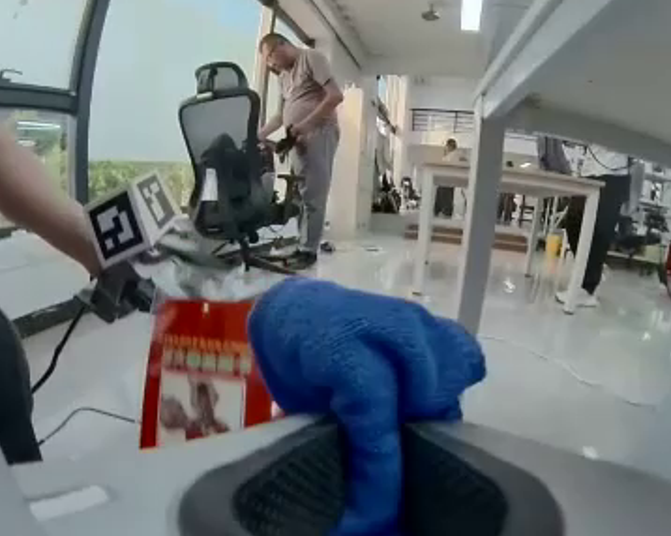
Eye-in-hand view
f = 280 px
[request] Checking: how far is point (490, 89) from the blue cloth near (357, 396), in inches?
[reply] about 20.8 inches
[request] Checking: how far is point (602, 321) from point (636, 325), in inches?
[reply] about 9.7 inches
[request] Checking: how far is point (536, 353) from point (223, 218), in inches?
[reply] about 62.9 inches
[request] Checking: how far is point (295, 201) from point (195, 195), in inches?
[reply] about 23.6 inches
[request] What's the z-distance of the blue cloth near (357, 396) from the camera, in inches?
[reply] about 3.4 inches
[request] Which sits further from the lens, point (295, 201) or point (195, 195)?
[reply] point (295, 201)
